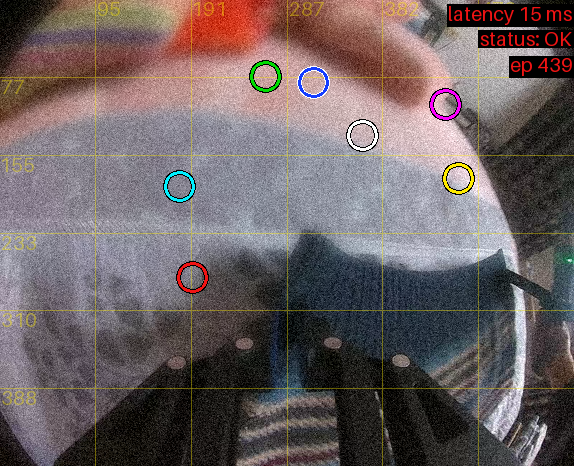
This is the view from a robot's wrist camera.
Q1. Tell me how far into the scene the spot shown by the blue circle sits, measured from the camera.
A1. Maybe 0.316 m.

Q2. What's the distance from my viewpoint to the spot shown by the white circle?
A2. 0.289 m, roughly.

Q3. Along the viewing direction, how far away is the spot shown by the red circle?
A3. 0.151 m, roughly.

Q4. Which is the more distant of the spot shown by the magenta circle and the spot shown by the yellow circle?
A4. The spot shown by the magenta circle, I'd say.

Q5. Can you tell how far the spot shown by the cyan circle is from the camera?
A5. Somewhere near 0.172 m.

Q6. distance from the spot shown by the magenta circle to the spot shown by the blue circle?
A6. Roughly 1.320 m in a straight line.

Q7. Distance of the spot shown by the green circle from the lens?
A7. That's 0.282 m.

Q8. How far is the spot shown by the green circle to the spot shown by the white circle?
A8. 0.187 m

